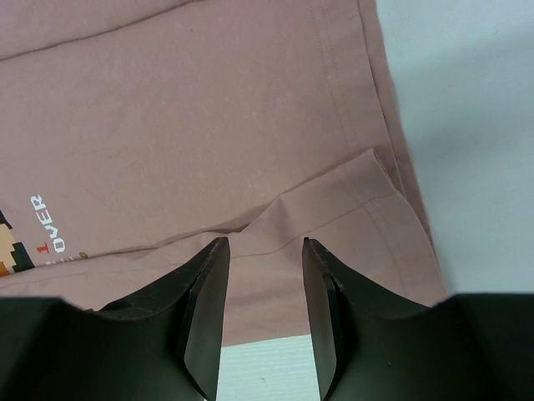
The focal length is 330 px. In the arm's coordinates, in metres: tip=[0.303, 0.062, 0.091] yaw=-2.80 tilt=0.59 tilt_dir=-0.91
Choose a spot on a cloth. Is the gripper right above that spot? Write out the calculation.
Cloth: at (186, 125)
Spot straight below the gripper: (291, 192)
Gap right in the image ≈ -0.077 m
Gap up in the image ≈ 0.045 m
Image right, in the arm's axes = (cos(yaw), sin(yaw)) = (cos(-2.80), sin(-2.80)) = (-0.942, -0.335)
Image up, in the arm's axes = (-sin(yaw), cos(yaw)) = (0.335, -0.942)
Move = gap right × image right + gap up × image up = -0.077 × (-0.942, -0.335) + 0.045 × (0.335, -0.942) = (0.088, -0.017) m
Goal = tip + move = (0.303, 0.062) + (0.088, -0.017) = (0.391, 0.045) m
Distance to move = √(0.088² + (-0.017)²) = 0.090 m
Lined up (within 0.02 m)? 0.090 ≥ 0.02, so no
